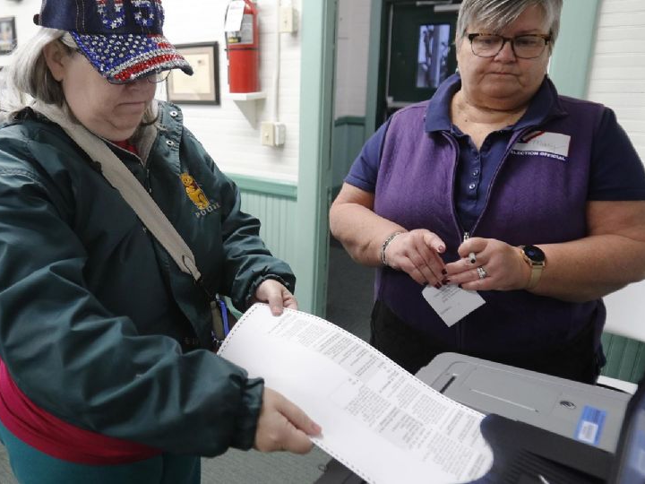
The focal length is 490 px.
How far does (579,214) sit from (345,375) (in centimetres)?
64

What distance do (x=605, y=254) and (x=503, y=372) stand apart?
1.12 ft

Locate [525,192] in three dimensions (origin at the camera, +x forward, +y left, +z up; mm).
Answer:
(1064, -454, 111)

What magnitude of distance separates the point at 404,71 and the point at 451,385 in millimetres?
4773

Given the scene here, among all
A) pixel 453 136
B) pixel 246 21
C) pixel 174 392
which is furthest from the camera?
pixel 246 21

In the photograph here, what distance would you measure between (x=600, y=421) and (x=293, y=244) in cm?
230

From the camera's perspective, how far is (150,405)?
722 mm

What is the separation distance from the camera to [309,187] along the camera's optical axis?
9.04ft

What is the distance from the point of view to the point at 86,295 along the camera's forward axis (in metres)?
0.77

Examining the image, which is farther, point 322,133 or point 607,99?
point 322,133

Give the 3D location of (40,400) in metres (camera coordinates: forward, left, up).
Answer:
(0.78, 0.42, -0.24)

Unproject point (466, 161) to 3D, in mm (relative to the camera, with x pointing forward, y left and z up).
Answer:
(1142, -342, 190)

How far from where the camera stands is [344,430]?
73 centimetres

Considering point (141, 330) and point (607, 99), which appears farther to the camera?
point (607, 99)

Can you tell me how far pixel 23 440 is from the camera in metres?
1.00

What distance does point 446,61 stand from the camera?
4.91 metres

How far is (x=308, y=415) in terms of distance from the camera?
76 centimetres

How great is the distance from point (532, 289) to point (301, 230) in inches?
76.1

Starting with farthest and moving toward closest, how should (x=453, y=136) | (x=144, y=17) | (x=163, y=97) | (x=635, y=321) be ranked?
(x=163, y=97) → (x=635, y=321) → (x=453, y=136) → (x=144, y=17)

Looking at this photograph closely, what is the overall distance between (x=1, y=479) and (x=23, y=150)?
1.74m

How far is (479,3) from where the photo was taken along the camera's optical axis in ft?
3.51

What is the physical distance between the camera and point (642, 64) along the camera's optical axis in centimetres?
182
